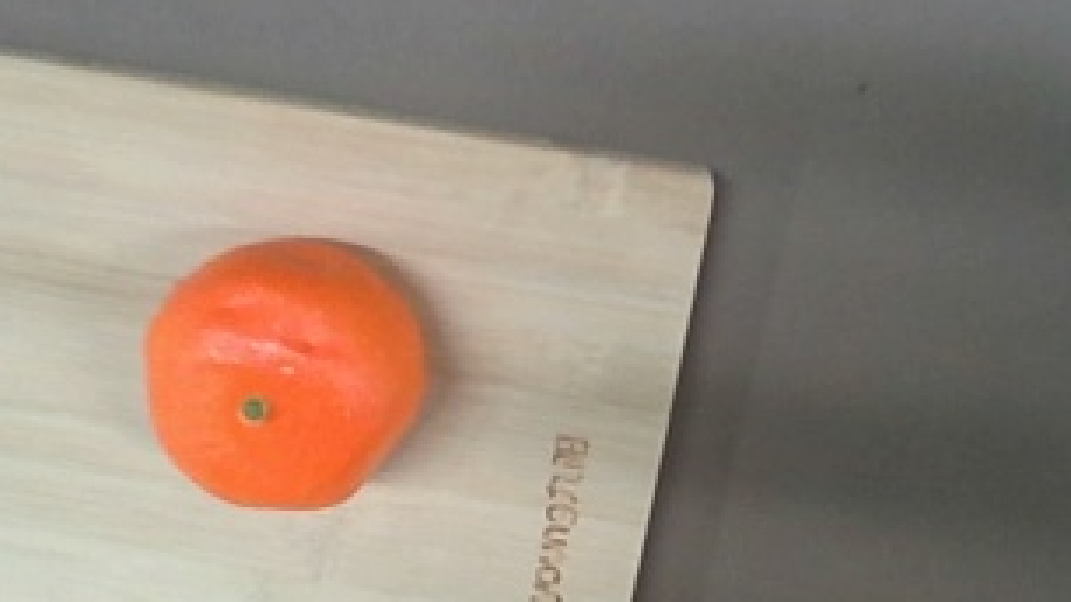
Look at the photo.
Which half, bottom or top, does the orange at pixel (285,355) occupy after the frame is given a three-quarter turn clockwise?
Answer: bottom
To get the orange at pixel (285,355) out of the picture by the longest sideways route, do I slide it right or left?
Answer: right
